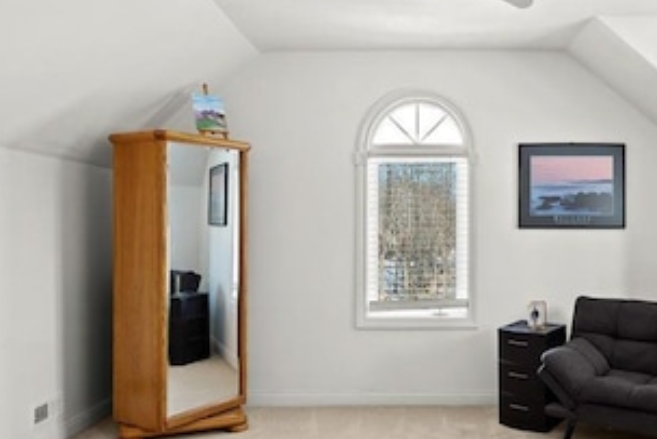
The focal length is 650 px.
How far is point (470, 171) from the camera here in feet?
15.0

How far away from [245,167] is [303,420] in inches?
66.8

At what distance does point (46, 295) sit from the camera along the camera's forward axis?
3996 millimetres

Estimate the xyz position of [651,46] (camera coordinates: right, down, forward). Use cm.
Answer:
(195, -104, 370)

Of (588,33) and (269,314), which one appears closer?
(588,33)

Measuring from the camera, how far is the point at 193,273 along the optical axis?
408 centimetres

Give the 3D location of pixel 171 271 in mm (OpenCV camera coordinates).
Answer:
(-895, 308, 3999)

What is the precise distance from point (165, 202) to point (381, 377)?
6.27ft

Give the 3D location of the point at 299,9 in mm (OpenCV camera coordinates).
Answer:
(-149, -1213, 3855)

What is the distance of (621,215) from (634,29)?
1.32 meters

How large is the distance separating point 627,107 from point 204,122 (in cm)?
290

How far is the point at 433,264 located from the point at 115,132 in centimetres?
227

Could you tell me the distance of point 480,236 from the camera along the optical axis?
14.9 ft

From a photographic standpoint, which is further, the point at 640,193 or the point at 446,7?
the point at 640,193

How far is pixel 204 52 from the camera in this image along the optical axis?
423 cm

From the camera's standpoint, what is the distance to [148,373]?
3.98 m

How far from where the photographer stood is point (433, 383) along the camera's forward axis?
4567mm

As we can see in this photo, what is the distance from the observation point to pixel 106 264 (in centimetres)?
469

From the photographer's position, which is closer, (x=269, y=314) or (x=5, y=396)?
(x=5, y=396)

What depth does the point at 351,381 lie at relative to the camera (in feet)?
15.2

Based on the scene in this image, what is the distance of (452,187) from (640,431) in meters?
2.11
